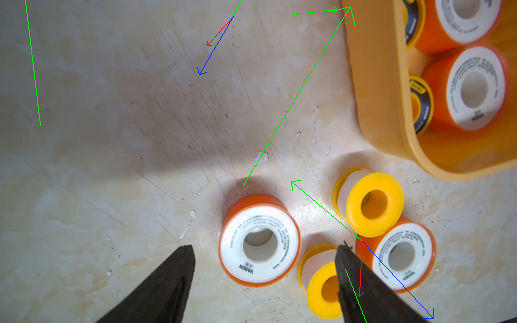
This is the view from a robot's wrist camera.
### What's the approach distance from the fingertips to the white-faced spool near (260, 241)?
Around 5.9cm.

